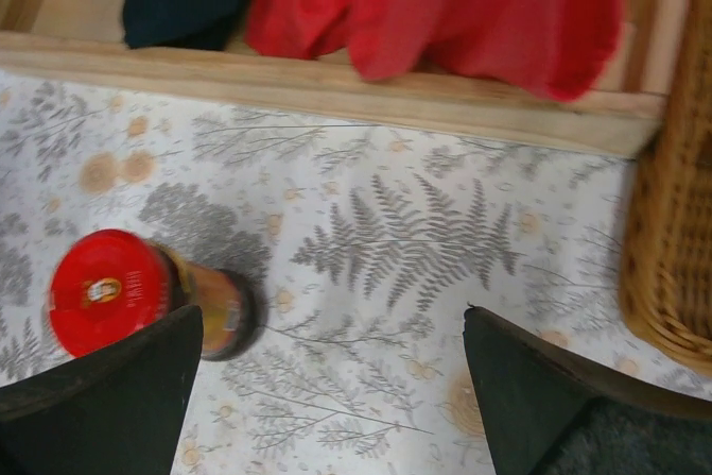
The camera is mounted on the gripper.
the basket located at 699,260 sideways correction	217 mm to the right
lens-to-basket located at 699,260 distance	270 mm
the red-lidded jar located at 122,281 side relative to gripper (left/right)	left
